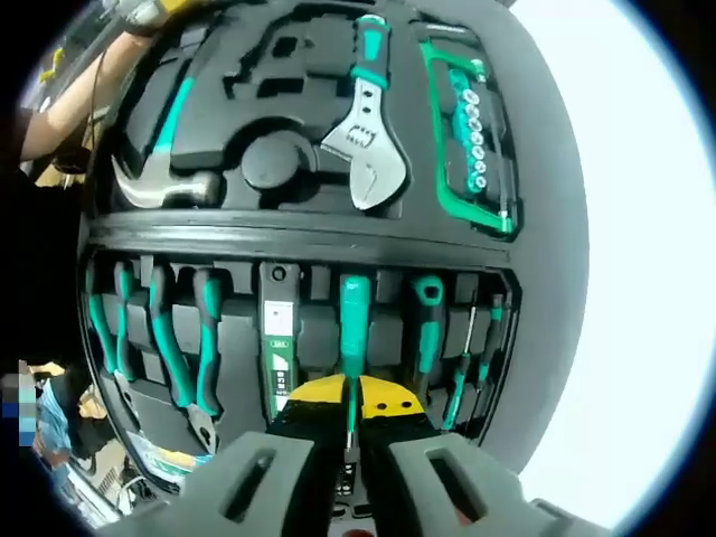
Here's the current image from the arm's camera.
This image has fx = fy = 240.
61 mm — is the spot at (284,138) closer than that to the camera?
No
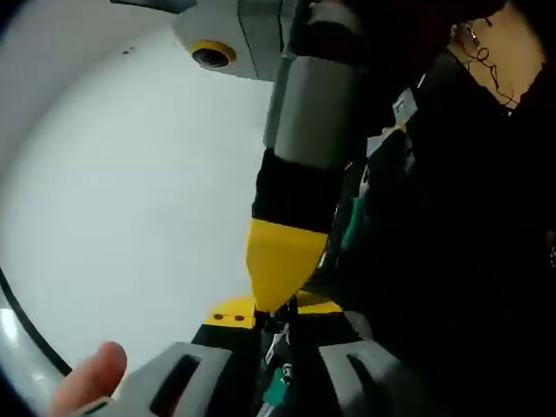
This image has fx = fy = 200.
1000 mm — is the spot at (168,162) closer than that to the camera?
Yes
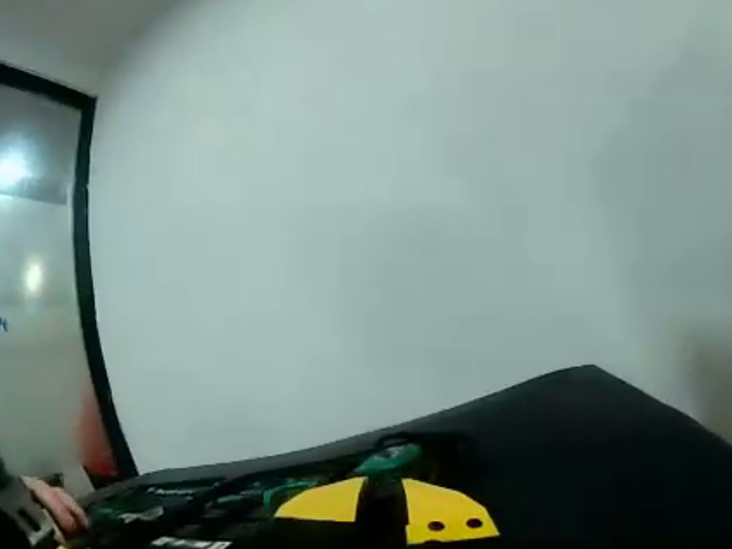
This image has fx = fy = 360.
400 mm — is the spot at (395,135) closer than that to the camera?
No
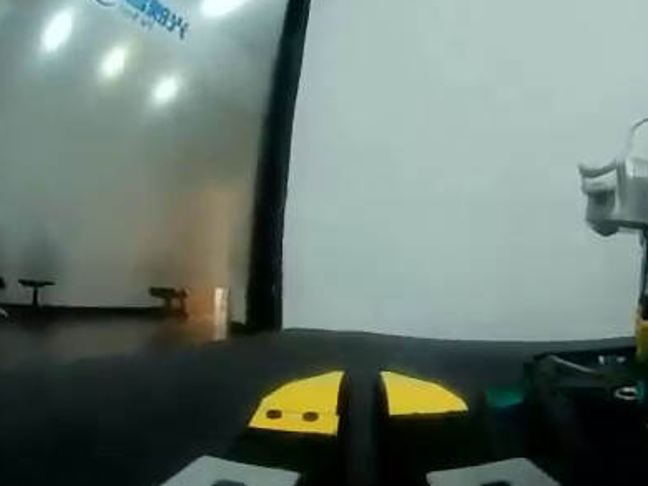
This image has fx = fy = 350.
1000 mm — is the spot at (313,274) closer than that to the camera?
Yes
